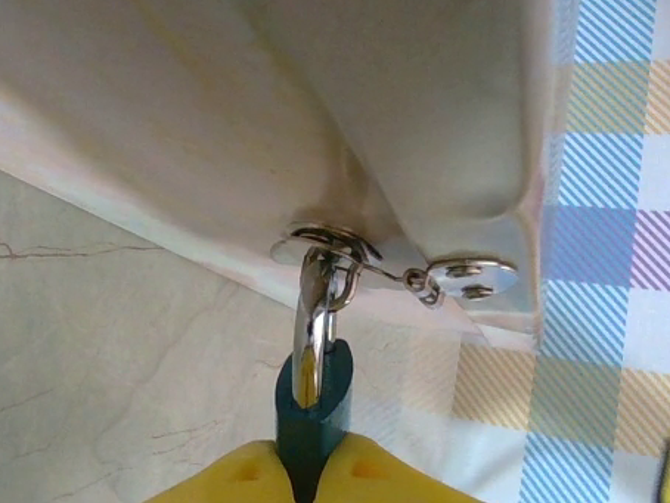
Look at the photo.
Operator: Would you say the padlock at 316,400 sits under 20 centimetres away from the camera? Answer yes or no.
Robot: yes
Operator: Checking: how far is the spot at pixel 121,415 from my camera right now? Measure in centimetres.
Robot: 12.9 centimetres
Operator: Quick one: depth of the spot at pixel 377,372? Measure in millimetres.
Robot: 329 millimetres
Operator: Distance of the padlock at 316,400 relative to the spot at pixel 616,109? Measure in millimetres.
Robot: 715 millimetres
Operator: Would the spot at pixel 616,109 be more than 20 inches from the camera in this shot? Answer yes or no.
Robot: yes
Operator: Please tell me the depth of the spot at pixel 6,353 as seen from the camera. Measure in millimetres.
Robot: 99 millimetres
